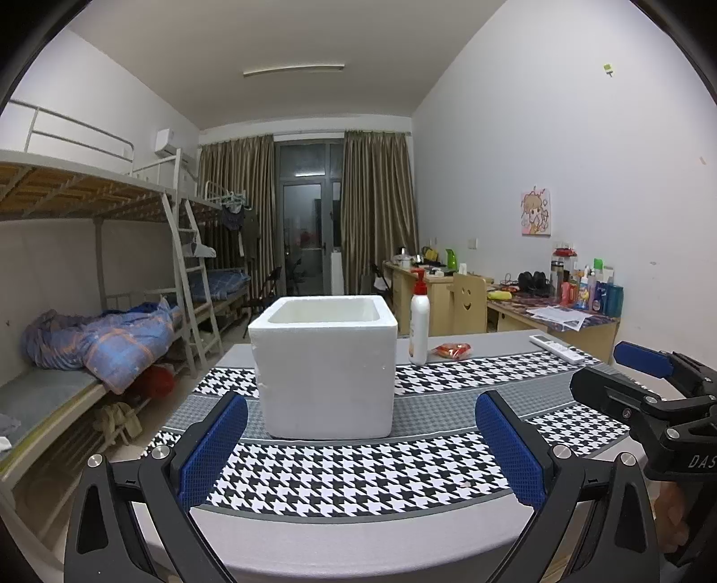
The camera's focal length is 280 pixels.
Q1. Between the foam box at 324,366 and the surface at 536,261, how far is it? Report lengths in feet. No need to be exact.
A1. 6

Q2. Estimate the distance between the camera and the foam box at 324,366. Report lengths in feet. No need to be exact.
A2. 1

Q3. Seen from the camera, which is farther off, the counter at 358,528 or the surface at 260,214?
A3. surface at 260,214

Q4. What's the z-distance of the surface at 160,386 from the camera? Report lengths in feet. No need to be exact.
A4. 5

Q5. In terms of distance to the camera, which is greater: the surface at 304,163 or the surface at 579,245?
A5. surface at 304,163

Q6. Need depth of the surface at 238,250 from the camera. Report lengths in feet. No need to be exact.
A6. 12

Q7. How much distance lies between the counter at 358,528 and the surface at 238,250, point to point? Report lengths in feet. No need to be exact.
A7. 13

